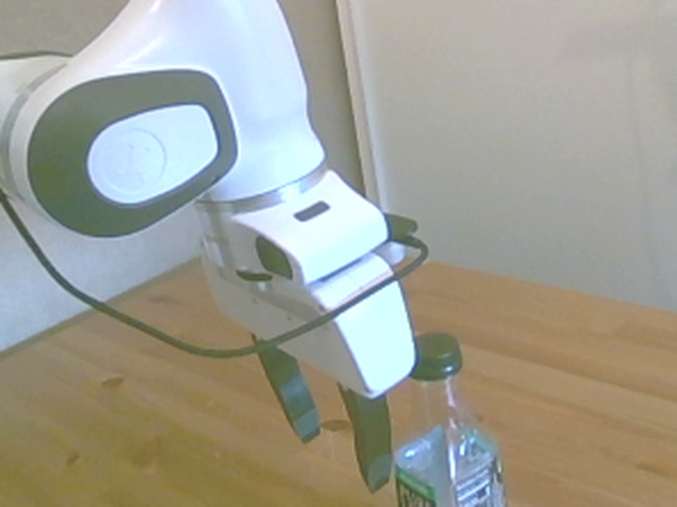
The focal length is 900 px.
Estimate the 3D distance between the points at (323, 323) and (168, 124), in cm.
15.4
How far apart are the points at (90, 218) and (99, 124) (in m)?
0.050
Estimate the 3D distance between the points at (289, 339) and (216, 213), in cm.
10.4
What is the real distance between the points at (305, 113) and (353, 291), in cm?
11.2
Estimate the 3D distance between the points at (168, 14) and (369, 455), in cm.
30.2
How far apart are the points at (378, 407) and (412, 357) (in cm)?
6.4
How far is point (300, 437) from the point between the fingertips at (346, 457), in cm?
4.2
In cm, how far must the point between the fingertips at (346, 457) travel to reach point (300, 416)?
4.6
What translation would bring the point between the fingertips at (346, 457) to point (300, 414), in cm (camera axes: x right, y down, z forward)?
-3.5, -2.4, 2.1
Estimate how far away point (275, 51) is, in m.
0.517
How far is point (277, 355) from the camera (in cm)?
63.3
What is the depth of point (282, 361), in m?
0.636
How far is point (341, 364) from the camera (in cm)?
53.1
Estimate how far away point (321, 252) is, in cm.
49.7
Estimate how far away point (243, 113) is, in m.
0.508
